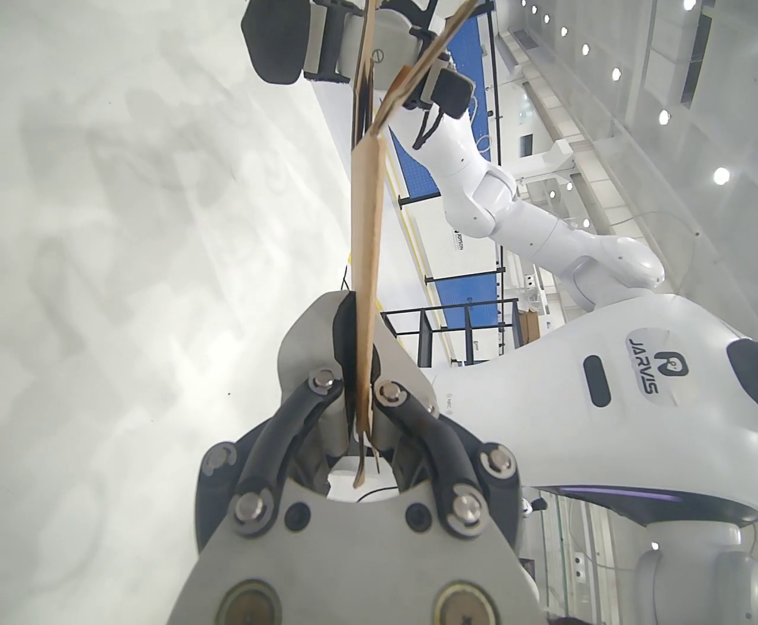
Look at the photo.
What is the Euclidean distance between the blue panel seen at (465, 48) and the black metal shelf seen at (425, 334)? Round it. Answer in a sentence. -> The black metal shelf seen at (425, 334) lies at a distance from the blue panel seen at (465, 48) of about 93 in.
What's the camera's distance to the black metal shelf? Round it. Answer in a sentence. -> The black metal shelf is at a depth of 87 in.
